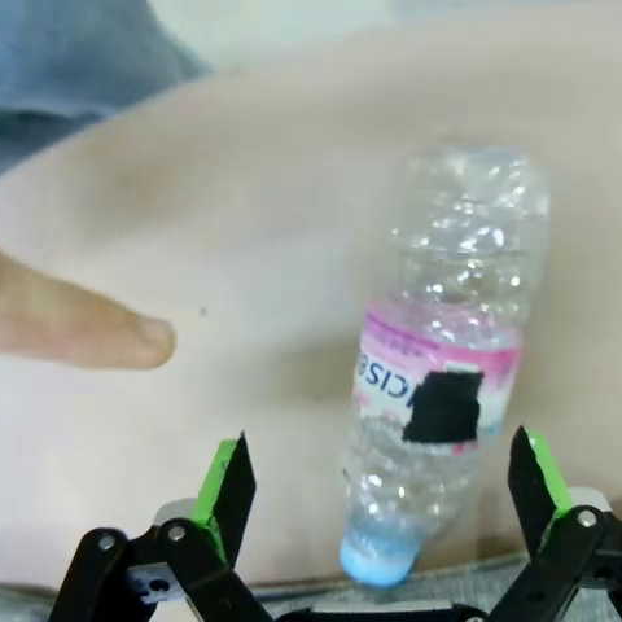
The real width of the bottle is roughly 51 mm.
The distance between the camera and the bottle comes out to 136 mm.
